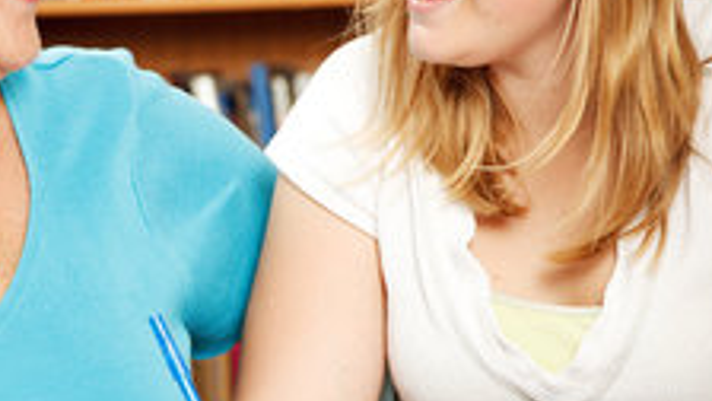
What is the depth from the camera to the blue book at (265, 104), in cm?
324.6
